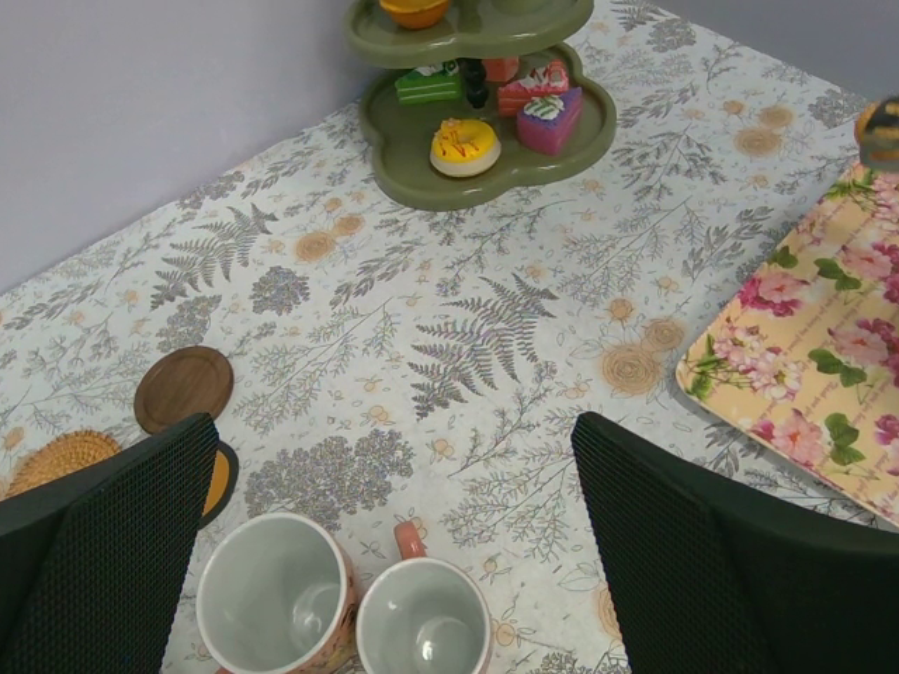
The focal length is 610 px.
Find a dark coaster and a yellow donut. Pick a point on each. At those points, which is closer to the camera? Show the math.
Dark coaster: at (186, 386), depth ≈ 51.9 cm
Yellow donut: at (467, 148), depth ≈ 57.9 cm
Depths: 51.9 < 57.9
Closer to the camera: dark coaster
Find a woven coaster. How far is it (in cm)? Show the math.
Pixel: (82, 448)
Edges: (15, 475), (110, 437)
Size in the image = √((110 - 15)² + (475 - 437)²) = 102 px
True size ≈ 8.7 cm
Distance from the camera = focal length · true size / size in the image = 610 · 8.7 / 102 = 52.0 cm
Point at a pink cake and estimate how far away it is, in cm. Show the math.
Pixel: (549, 115)
Edges: (532, 149), (560, 94)
Size in the image = √((560 - 532)² + (149 - 94)²) = 62 px
True size ≈ 5.8 cm
Distance from the camera = focal length · true size / size in the image = 610 · 5.8 / 62 = 57.1 cm
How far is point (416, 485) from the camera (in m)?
0.434
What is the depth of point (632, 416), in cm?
43.1
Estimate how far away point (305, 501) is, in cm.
44.2
